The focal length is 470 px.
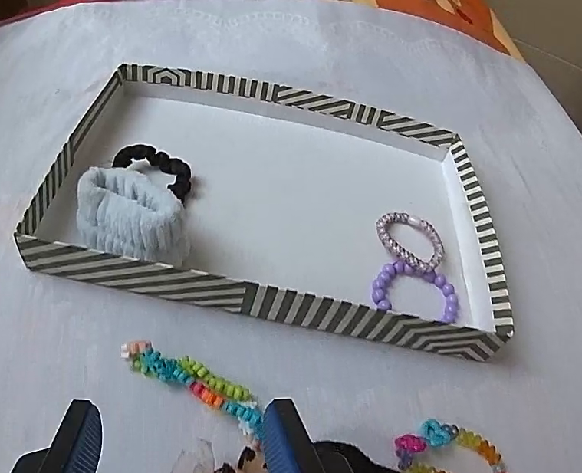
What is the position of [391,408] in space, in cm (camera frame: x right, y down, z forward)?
(6.5, 10.3, 27.3)

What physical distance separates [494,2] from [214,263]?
0.849 meters

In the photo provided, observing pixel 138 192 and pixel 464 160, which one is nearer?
pixel 138 192

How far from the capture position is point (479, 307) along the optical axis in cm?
33.6

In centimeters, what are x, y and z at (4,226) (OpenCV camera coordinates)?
(-20.4, -1.1, 29.4)

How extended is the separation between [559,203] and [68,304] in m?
0.510

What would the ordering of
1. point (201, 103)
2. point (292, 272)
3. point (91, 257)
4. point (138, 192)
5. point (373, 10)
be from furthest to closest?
point (373, 10) → point (201, 103) → point (292, 272) → point (138, 192) → point (91, 257)

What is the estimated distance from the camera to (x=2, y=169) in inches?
13.00

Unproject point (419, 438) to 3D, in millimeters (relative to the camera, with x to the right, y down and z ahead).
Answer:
(82, 116, 257)

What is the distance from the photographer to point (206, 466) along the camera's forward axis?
221 mm

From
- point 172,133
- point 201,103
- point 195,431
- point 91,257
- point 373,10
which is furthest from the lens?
point 373,10

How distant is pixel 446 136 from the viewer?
0.440m

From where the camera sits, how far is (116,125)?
15.37 inches

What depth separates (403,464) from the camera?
245mm

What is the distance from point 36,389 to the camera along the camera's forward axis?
0.740ft

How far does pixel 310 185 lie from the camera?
0.389 metres

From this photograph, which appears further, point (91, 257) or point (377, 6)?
point (377, 6)

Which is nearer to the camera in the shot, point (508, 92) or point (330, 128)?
point (330, 128)

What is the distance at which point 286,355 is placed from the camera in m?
0.281

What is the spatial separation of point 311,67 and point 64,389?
1.285 ft

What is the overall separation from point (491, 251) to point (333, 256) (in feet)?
0.417

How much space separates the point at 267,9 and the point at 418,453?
0.465m

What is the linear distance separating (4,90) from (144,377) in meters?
0.343
